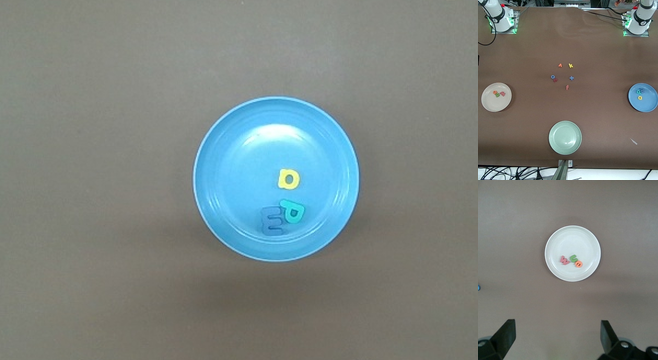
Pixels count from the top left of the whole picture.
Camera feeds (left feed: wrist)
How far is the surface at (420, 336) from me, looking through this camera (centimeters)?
53.8 cm or so.
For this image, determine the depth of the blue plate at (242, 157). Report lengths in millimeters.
The blue plate at (242, 157) sits about 523 mm away.
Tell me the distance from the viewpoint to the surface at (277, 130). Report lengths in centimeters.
Around 51.7 cm.
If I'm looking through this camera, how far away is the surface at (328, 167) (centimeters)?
Estimated at 51.7 cm.
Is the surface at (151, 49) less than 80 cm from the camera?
yes
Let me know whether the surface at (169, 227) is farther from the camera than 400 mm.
yes
